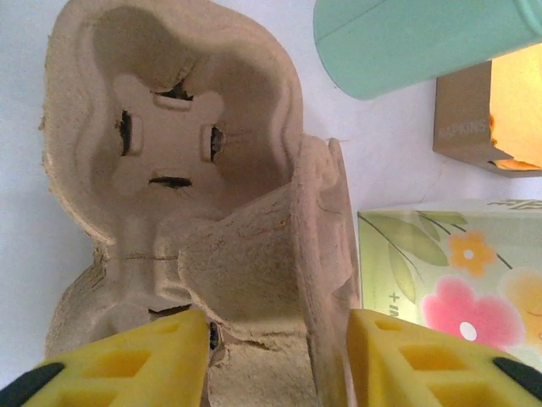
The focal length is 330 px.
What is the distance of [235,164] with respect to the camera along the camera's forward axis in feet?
0.574

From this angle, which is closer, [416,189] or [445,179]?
[416,189]

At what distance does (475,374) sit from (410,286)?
22.1cm

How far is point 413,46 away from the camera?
219mm

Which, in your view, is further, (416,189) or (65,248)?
(416,189)

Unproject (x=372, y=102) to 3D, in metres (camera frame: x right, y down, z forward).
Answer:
(0.094, -0.094, 0.308)

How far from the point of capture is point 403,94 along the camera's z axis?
0.334m

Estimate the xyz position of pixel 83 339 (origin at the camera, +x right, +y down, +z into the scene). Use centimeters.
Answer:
(-6.4, 4.6, 11.2)

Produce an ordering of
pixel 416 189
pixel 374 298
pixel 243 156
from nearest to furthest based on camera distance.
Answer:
1. pixel 243 156
2. pixel 374 298
3. pixel 416 189

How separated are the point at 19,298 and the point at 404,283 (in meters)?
0.257

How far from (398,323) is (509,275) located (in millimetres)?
166

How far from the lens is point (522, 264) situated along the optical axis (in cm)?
19.4

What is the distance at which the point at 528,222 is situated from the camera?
0.190 m

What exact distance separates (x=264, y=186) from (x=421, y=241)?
15.1cm

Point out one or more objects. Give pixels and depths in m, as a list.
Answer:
- carrier (170, 144): 0.169 m

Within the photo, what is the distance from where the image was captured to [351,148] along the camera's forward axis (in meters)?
0.293

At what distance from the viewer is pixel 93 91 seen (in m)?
0.115

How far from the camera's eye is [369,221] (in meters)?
0.295
